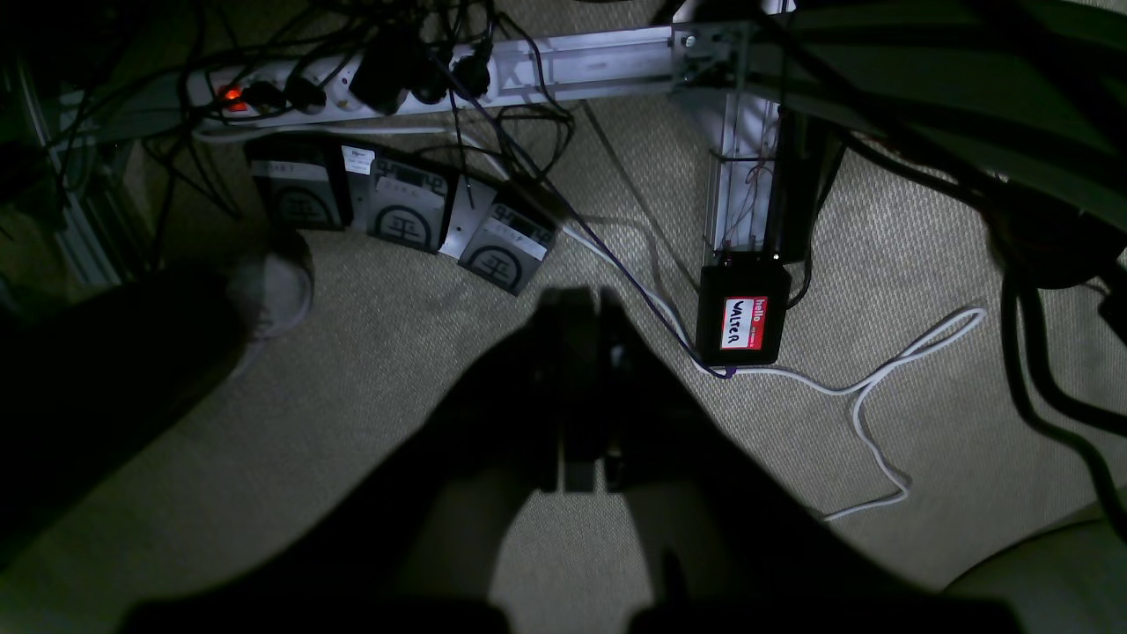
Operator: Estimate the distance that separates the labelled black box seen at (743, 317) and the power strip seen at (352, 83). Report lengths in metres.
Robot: ~0.460 m.
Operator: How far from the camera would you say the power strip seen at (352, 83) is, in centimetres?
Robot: ~41.2 cm.
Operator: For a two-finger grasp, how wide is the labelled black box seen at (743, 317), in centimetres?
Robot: ~9.9 cm.
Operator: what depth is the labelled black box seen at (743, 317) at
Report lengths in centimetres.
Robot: ~55.5 cm.
